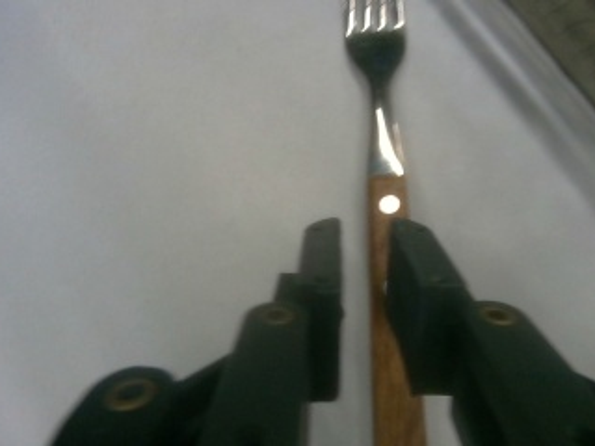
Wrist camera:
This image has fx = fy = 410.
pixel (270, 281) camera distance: 14.3cm
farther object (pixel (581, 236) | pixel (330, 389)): pixel (581, 236)
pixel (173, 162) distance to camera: 15.8cm
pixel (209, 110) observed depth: 16.2cm
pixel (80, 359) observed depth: 14.5cm
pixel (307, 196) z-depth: 14.8cm
